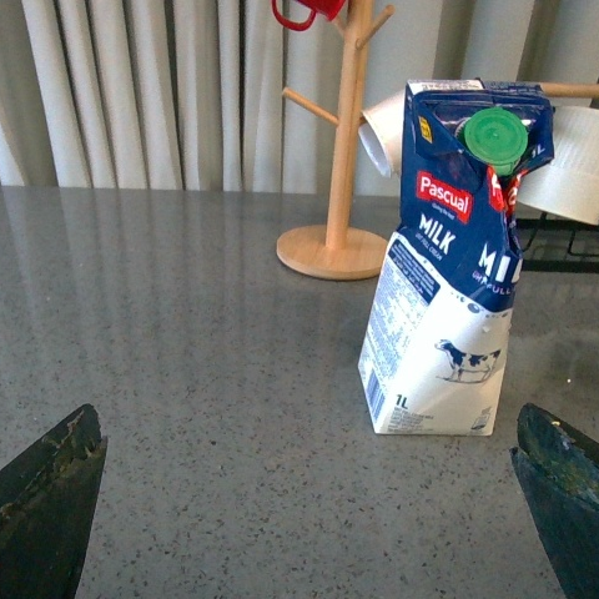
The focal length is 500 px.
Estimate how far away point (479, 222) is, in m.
0.23
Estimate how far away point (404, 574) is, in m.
0.23
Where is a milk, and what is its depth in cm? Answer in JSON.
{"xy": [449, 276], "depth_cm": 25.5}
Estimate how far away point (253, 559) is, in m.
0.23
